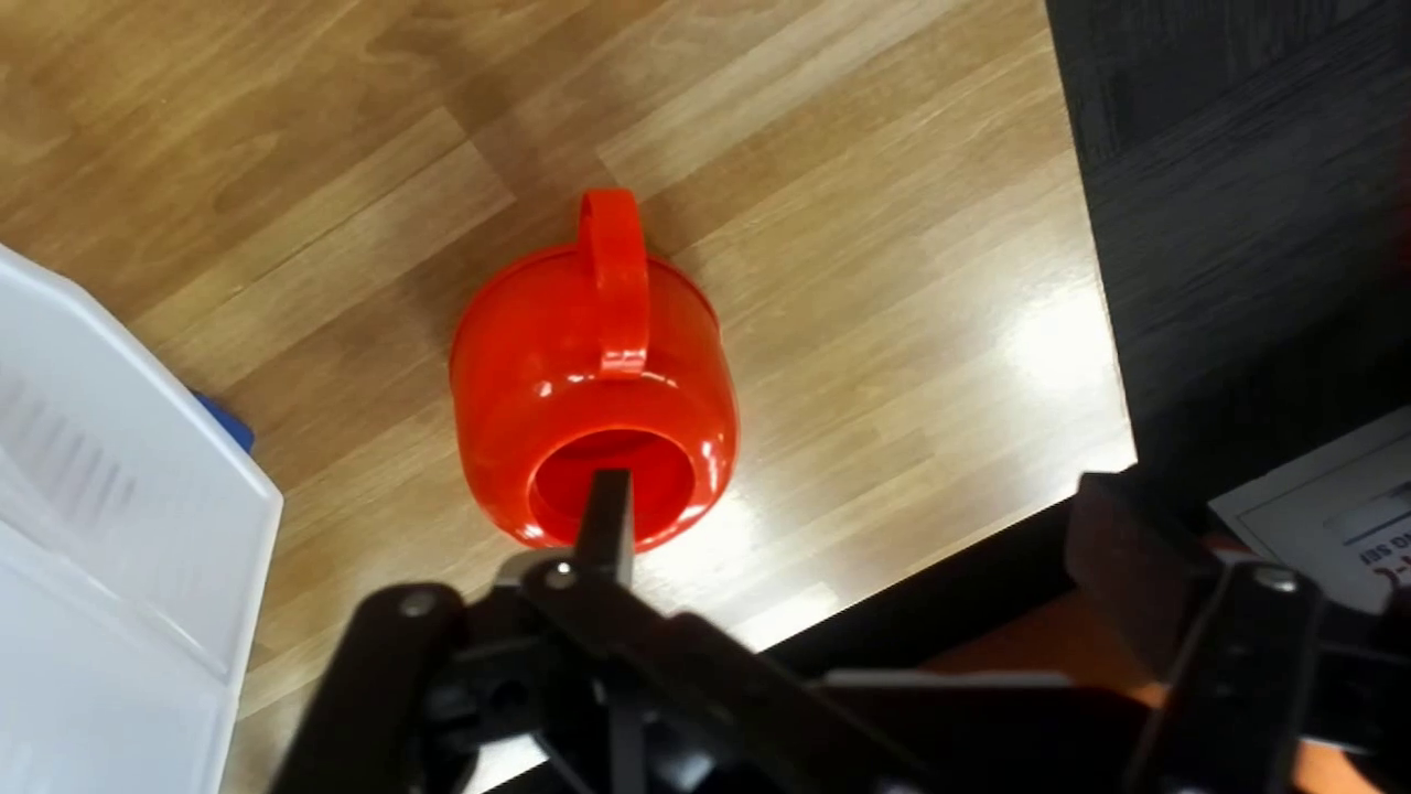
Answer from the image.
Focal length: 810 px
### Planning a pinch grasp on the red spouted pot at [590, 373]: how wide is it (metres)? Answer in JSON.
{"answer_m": 0.113}

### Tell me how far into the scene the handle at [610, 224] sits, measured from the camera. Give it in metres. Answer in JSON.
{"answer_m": 0.251}

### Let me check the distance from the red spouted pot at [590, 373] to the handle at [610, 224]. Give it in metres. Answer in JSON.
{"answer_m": 0.049}

